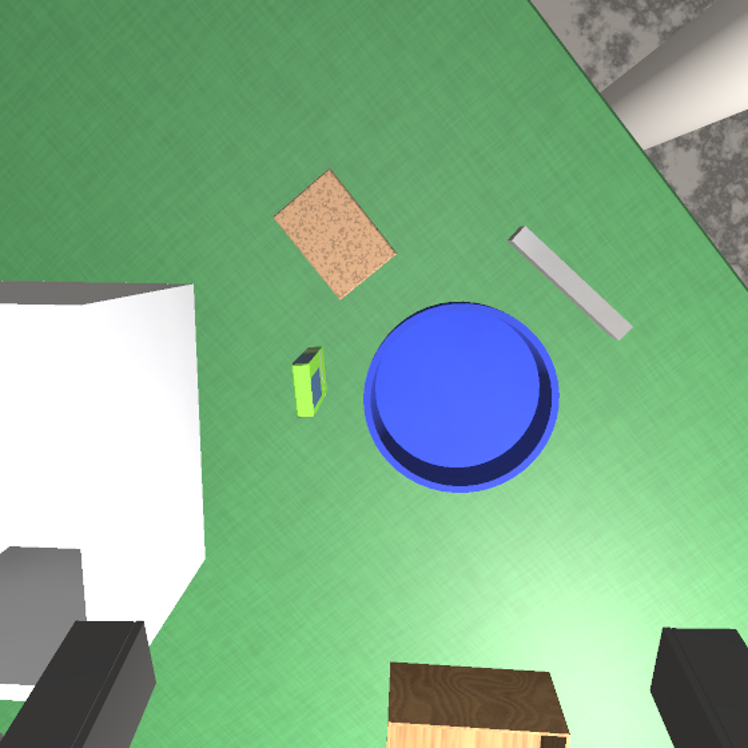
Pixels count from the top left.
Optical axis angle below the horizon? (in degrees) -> Approximately 78 deg
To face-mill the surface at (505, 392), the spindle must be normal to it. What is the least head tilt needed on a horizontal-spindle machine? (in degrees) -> Approximately 90 deg
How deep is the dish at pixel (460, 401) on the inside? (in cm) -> Approximately 2.7 cm
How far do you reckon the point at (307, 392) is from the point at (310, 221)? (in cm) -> Approximately 9.4 cm
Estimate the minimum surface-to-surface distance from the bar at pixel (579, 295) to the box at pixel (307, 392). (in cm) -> Approximately 12.0 cm
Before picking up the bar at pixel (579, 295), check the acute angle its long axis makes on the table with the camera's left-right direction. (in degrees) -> Approximately 42 deg
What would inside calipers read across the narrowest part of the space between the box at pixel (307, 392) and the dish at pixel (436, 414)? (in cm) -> Approximately 2.4 cm
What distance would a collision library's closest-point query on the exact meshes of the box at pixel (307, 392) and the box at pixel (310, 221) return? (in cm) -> Approximately 3.0 cm
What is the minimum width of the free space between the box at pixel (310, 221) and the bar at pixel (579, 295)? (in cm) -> Approximately 6.1 cm
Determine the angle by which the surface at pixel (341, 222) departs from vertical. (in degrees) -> Approximately 90 deg
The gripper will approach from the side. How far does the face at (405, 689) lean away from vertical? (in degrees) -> Approximately 0 deg
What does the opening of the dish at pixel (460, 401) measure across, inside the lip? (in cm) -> Approximately 9.7 cm
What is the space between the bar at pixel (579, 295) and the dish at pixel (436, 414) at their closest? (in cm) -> Approximately 2.8 cm
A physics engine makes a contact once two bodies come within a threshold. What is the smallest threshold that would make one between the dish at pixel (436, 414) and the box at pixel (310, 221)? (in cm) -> Approximately 3.0 cm
